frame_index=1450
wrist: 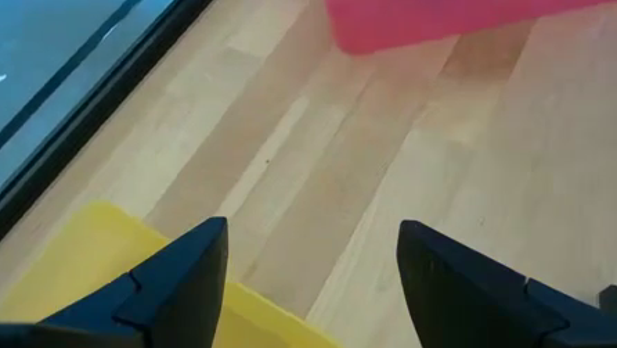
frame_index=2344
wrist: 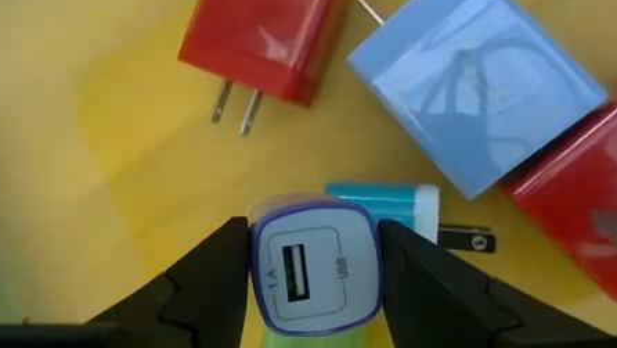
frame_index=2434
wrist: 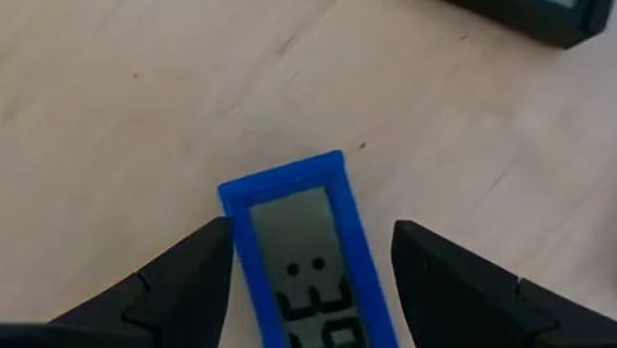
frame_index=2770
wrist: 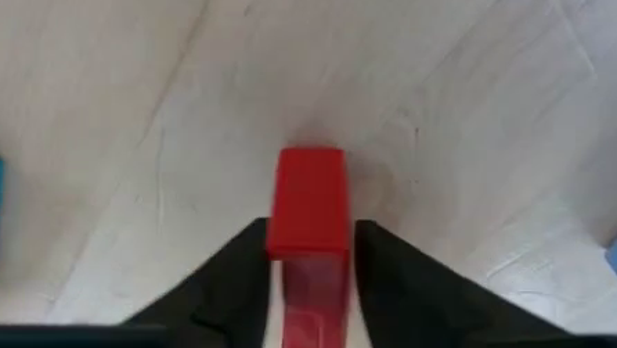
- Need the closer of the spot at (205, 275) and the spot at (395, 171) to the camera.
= spot at (205, 275)
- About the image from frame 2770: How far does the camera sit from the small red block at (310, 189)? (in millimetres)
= 98
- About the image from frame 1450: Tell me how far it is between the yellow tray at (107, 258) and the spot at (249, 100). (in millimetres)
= 166
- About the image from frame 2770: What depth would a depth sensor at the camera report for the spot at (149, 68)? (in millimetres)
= 100
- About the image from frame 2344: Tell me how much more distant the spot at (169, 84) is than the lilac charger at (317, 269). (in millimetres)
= 87
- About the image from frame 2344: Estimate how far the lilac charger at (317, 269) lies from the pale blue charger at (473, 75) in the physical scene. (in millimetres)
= 71
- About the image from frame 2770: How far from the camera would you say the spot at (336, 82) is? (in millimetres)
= 102
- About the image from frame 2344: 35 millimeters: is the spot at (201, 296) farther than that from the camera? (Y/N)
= Y
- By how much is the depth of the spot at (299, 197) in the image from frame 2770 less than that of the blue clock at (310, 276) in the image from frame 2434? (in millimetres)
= 24
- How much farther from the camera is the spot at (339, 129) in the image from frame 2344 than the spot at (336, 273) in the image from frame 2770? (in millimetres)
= 79
